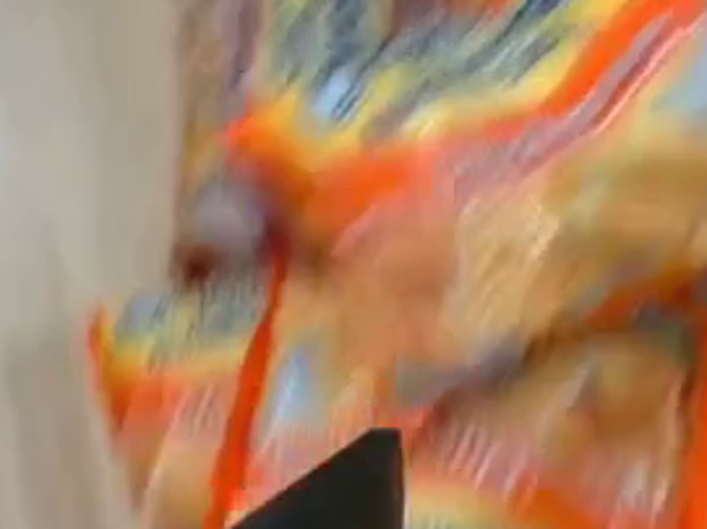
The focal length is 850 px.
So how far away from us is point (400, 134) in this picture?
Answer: 0.229 m
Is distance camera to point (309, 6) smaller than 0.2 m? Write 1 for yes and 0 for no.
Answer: 0
